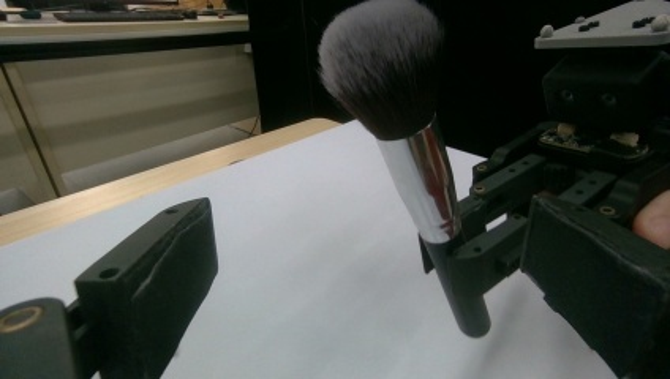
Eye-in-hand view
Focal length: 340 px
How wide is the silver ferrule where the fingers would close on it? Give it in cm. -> Approximately 2 cm
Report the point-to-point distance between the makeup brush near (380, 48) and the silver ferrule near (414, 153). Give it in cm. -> Approximately 4 cm
